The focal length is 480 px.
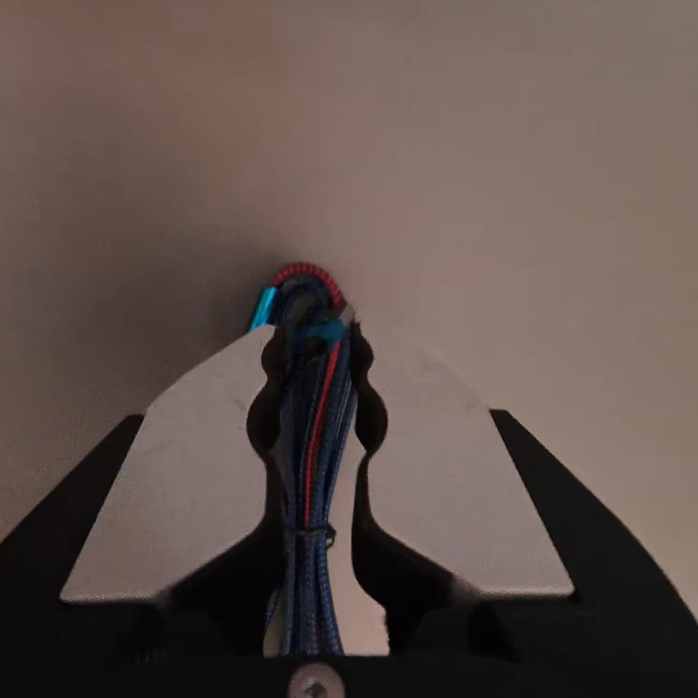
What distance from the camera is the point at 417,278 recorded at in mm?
195

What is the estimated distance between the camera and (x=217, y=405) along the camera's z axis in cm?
9.6

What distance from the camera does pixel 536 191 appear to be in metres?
0.21

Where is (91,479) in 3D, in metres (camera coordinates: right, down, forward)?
(-0.044, 0.022, 0.079)

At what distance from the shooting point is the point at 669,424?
0.21m

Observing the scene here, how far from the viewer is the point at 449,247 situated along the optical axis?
0.20 metres

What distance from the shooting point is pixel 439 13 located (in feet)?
0.67

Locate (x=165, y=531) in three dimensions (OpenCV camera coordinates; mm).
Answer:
(-28, 28, 70)

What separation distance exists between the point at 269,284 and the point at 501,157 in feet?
0.36

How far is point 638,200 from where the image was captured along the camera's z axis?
21.3cm

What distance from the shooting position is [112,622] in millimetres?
59

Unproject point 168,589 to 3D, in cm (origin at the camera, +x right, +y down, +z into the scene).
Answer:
(-2.4, 3.2, 6.2)

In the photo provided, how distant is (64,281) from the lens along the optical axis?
0.17 meters
